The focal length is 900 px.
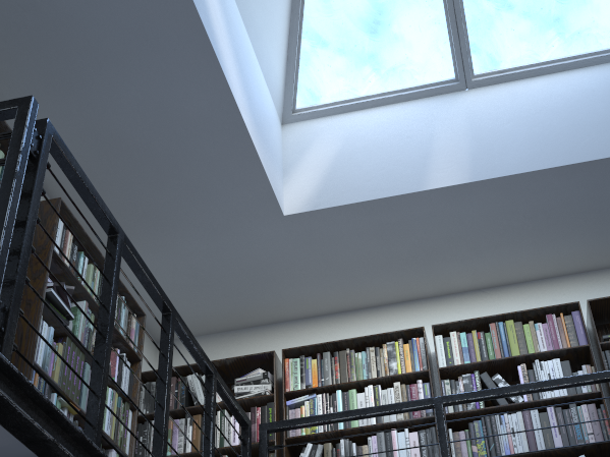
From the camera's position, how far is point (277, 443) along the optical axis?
5020 mm

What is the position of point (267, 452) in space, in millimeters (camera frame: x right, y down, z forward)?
(-177, 1060, 4257)

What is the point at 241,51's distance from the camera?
4.65 metres

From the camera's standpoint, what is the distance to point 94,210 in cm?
301

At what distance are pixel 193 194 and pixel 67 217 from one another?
733mm

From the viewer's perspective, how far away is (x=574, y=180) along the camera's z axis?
4816mm

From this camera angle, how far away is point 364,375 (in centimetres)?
516

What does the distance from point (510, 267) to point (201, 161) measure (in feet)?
6.67

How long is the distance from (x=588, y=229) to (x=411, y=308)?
1196 mm

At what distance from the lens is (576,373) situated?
15.8 ft

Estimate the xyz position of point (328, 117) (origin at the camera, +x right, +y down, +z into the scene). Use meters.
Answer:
(0.14, -0.65, 5.35)

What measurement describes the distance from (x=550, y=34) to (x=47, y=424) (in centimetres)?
377

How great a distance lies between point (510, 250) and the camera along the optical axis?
530 centimetres

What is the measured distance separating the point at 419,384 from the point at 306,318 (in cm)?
104

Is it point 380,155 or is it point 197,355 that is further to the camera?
point 380,155

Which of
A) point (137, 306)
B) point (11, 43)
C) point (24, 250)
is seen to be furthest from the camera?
point (137, 306)

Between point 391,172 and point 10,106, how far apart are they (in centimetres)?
267

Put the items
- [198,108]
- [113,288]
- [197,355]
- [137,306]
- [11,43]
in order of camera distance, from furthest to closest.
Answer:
[137,306], [198,108], [11,43], [197,355], [113,288]

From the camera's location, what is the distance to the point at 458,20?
505cm

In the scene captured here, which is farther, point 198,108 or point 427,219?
point 427,219

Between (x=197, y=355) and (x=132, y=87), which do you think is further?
(x=132, y=87)

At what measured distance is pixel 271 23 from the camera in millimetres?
5006

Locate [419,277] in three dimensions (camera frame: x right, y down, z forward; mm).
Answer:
(698, 299, 5479)
